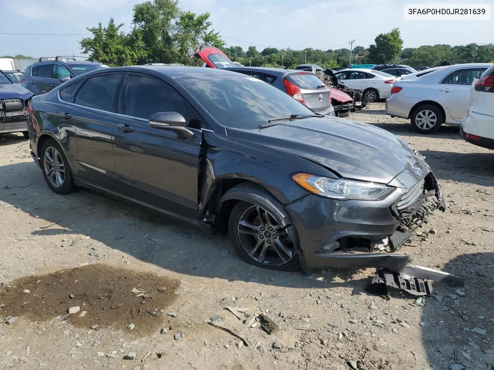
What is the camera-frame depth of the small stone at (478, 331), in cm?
264.6
